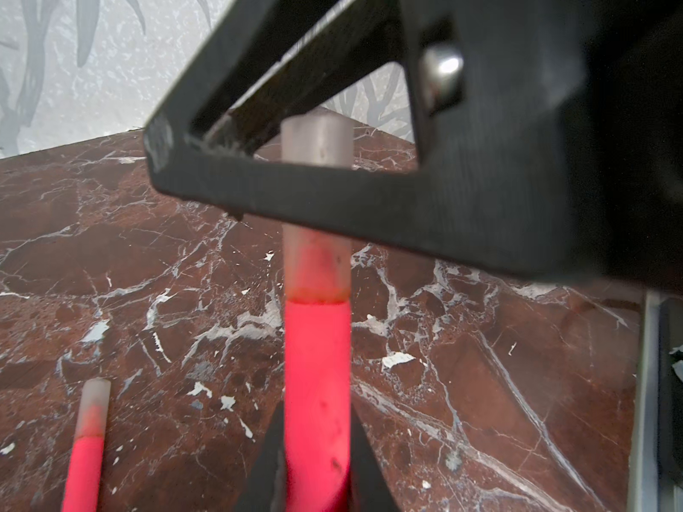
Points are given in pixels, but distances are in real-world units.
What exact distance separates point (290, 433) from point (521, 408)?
233 millimetres

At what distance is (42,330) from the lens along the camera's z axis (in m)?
0.209

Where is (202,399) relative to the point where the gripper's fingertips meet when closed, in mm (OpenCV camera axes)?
(-89, 44, 100)

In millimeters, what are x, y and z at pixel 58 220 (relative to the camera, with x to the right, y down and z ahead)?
(-317, -37, 295)

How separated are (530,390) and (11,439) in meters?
0.358

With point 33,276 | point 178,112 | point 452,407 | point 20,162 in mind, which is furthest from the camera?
point 20,162

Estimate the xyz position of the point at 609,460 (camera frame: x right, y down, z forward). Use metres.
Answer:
(0.179, 0.129, 0.210)

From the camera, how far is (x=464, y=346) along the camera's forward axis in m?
0.258

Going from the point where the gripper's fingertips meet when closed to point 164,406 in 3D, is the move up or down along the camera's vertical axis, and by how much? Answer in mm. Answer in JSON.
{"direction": "down", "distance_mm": 46}

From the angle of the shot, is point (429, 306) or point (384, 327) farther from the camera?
point (429, 306)

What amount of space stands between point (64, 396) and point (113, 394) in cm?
3.1

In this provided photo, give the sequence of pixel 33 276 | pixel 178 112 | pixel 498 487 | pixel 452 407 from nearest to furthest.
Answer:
1. pixel 178 112
2. pixel 498 487
3. pixel 452 407
4. pixel 33 276

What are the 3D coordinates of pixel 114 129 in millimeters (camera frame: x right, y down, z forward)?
(-409, -212, 483)

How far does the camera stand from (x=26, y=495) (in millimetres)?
145

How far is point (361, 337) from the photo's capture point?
0.249 metres

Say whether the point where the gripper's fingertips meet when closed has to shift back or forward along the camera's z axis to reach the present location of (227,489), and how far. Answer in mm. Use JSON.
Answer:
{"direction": "forward", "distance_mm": 69}

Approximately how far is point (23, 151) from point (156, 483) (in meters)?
0.531

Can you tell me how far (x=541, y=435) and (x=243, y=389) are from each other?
213 millimetres

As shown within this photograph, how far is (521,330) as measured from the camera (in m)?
0.280

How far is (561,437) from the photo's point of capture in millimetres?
216

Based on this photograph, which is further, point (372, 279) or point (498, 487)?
point (372, 279)

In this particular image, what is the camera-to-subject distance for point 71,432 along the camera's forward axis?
0.168 meters

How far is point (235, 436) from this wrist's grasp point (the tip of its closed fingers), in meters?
0.122

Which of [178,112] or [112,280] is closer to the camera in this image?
[178,112]

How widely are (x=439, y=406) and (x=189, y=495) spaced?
0.561 feet

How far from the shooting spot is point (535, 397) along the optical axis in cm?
23.5

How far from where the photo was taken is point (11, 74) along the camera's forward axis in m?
0.365
